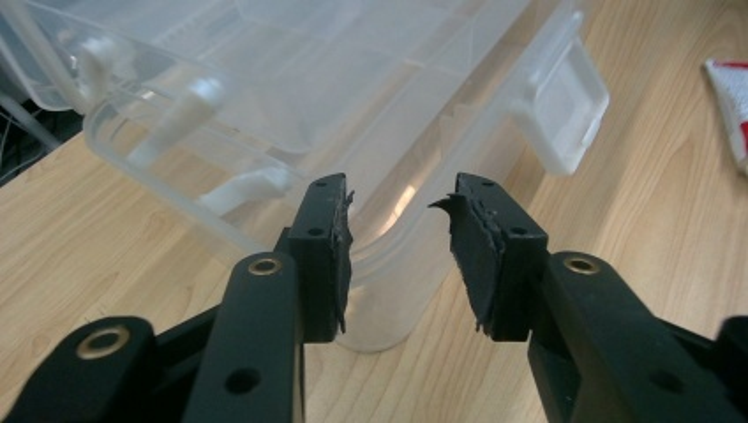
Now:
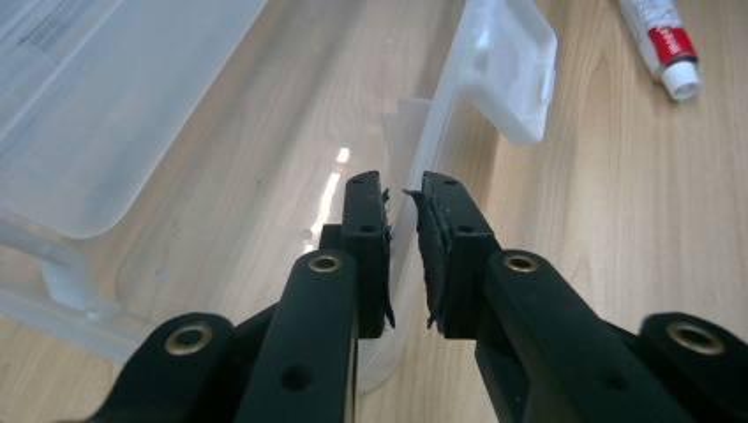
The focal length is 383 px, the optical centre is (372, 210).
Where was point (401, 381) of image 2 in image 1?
[428, 374]
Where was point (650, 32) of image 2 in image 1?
[742, 125]
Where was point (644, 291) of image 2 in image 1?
hidden
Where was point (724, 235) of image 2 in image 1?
out of view
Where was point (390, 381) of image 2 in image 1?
[418, 371]
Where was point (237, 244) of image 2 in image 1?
hidden
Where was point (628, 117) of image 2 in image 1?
[704, 198]
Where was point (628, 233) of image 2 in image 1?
[680, 302]
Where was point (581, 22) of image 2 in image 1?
[673, 105]
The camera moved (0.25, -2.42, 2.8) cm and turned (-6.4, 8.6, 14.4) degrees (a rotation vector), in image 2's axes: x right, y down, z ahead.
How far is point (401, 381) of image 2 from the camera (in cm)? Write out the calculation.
Same point in image 1: (428, 374)
Lens distortion: small
Without the rotation = (428, 374) rotated by (6.4, -8.6, -14.4) degrees = (401, 313)
Parallax in y = 313 - 381 = -68 px
Pixels from centre = 313 - 210 = 103 px
Depth = (focal length · move down - pixels from centre · move ahead) / parallax = (383 · (-2.42) - 103 · 2.8) / (-68) = (-926.86 - 288.4) / (-68) = -1215.26 / (-68) = 17.9 cm
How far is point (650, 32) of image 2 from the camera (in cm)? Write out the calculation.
Same point in image 1: (742, 125)
Lens distortion: small
Without the rotation = (742, 125) rotated by (6.4, -8.6, -14.4) degrees = (623, 15)
Parallax in x = 623 - 650 = -27 px
Pixels from centre = 623 - 372 = 251 px
Depth = (focal length · move right - pixels from centre · move ahead) / parallax = (383 · 0.25 - 251 · 2.8) / (-27) = (95.75 - 702.8) / (-27) = -607.05 / (-27) = 22.5 cm
